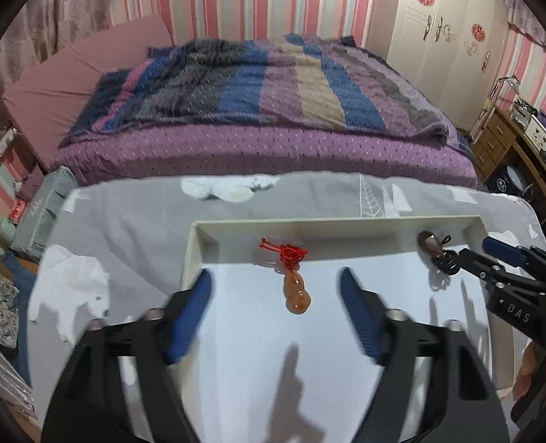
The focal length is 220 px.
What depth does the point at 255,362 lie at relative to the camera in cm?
13.9

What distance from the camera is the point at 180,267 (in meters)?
0.174

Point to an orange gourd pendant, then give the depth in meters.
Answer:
(298, 298), 0.163 meters

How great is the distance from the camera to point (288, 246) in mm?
178

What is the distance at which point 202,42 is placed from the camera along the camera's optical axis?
1031 mm

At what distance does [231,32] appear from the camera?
1.662m

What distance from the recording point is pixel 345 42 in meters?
1.664

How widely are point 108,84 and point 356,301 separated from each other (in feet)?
4.902

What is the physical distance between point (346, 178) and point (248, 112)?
62.2 cm

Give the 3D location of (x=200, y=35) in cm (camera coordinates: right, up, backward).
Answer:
(-80.3, 203.0, -165.1)

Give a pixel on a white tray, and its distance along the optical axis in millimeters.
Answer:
(200, 239), 174 millimeters

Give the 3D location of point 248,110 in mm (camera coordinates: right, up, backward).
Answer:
(-91, 404, -724)

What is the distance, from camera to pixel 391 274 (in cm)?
17.9

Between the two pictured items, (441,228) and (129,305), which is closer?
(129,305)

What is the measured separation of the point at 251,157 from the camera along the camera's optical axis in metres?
0.713

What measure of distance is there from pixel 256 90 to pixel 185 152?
40.5 centimetres

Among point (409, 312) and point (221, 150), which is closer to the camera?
point (409, 312)

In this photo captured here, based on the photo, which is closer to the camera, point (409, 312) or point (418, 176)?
point (409, 312)

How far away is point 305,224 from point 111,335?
14.9 cm
